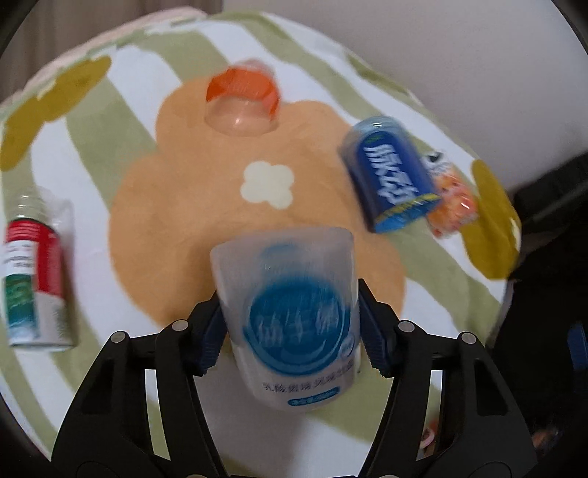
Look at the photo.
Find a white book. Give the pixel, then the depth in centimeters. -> no white book in view
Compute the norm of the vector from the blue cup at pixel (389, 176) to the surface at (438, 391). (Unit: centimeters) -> roughly 20.2 centimeters
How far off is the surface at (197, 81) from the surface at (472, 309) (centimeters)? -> roughly 39.3 centimeters
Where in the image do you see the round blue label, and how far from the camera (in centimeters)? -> (294, 324), 7.7 centimeters
